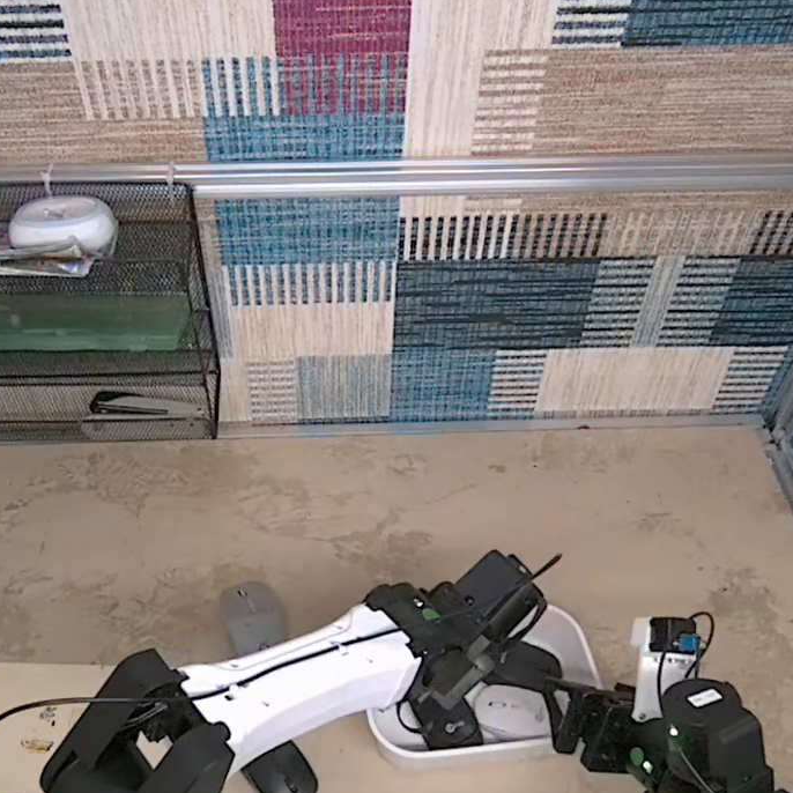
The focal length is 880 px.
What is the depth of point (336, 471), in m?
1.191
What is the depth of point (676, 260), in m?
1.077
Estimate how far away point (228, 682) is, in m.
0.536
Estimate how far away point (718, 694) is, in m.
0.664
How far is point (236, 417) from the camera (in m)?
1.248
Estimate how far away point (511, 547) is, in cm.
112.0
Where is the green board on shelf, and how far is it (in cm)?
(61, 323), 98.6 cm
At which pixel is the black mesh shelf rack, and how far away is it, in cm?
(79, 309), 109.2 cm
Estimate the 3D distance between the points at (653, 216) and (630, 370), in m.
0.239
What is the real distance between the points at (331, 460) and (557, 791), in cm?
51.7
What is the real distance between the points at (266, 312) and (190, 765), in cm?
75.1
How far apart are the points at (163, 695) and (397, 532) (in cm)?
62.0
